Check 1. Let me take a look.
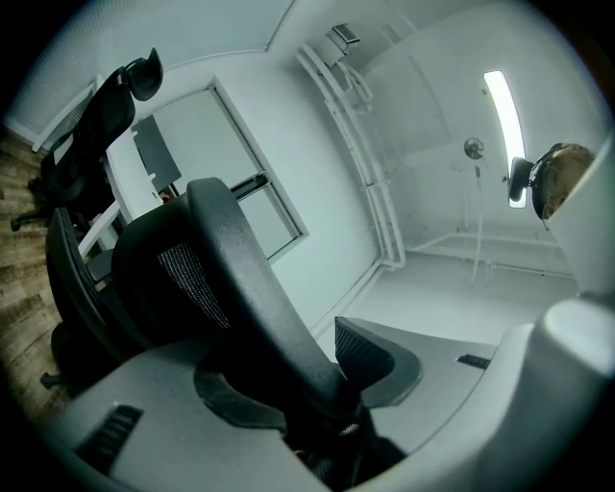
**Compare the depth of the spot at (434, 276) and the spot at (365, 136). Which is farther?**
the spot at (434, 276)

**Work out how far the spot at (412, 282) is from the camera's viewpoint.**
~1.88 meters

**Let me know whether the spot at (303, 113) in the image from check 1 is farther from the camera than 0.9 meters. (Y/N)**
Y

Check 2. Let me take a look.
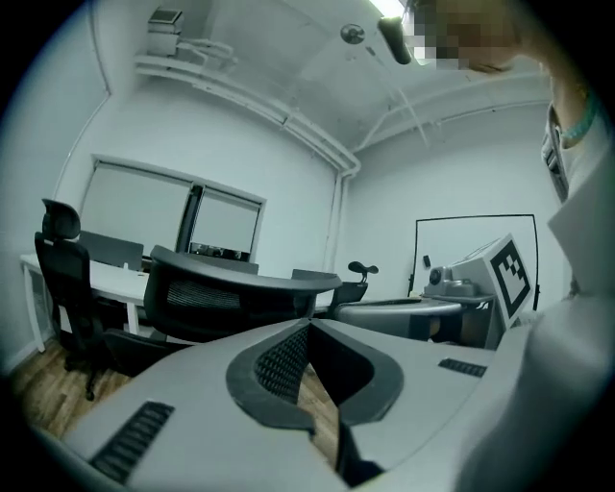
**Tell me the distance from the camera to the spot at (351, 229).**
~2.21 meters

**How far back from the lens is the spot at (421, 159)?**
~1.52 meters

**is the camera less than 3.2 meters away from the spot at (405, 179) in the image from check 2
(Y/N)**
Y

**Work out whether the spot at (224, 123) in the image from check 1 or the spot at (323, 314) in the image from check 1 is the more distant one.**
the spot at (323, 314) in the image from check 1

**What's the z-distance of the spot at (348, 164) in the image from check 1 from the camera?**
~1.79 meters

